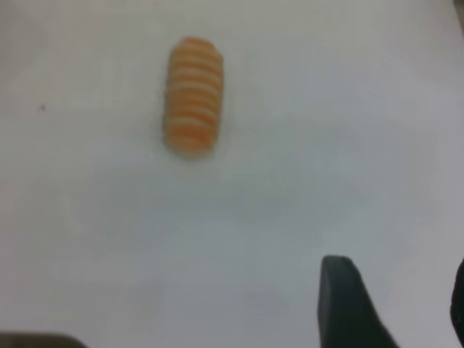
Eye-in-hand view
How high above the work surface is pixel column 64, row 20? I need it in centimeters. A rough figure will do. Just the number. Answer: 0
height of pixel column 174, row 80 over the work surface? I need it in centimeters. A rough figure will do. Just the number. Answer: 4
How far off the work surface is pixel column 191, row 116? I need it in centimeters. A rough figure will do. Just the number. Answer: 4
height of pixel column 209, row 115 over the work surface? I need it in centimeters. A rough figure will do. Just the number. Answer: 4
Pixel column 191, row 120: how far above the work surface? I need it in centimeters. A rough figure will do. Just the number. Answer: 4
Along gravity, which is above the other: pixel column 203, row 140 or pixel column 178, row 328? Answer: pixel column 203, row 140
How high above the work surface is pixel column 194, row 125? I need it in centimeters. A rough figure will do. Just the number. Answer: 4
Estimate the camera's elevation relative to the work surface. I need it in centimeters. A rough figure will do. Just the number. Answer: 43
